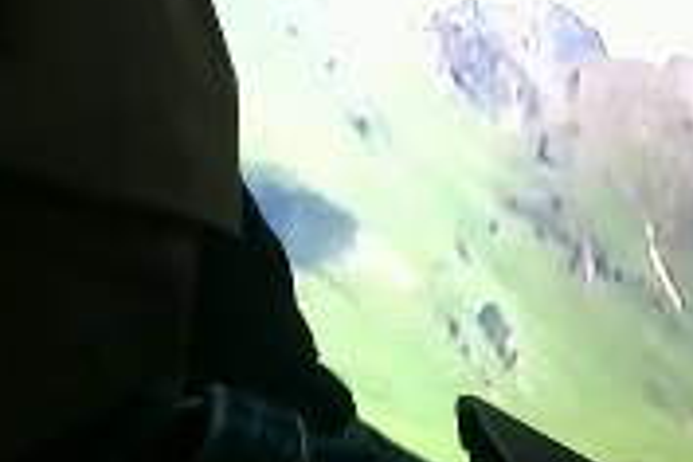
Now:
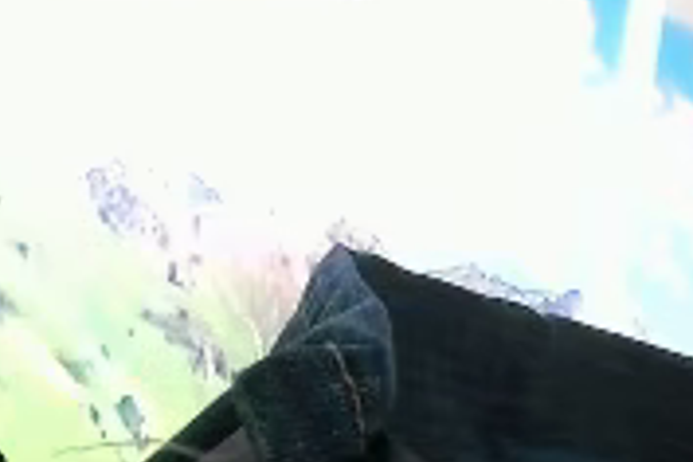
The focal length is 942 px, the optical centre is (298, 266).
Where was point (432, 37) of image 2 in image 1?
out of view
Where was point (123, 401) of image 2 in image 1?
[485, 310]
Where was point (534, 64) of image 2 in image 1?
out of view
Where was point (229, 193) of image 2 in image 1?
[617, 39]
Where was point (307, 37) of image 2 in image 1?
out of view
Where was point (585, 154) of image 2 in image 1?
out of view
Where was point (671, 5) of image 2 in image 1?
out of view
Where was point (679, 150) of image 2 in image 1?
out of view
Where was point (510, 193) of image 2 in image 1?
out of view
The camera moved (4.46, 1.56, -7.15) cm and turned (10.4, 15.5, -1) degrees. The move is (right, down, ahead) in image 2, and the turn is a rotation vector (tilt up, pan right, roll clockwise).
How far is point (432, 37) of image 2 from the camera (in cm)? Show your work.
Match in image 1: out of view, so can't triangulate
Depth by eye ≈ 41.6 cm
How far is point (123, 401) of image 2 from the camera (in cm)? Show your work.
Match in image 1: (485, 310)
Lens distortion: small
Without the rotation = (485, 310) rotated by (-10.4, -15.5, 1) degrees = (226, 485)
Parallax in x = 226 - 123 = 103 px
Pixels from centre = 226 - 298 = -72 px
Depth = (focal length × move right - pixels from centre × move ahead) / parallax = (942 × 4.46 - (-72) × (-7.15)) / 103 = (4201.32 - 514.8) / 103 = 3686.52 / 103 = 35.8 cm
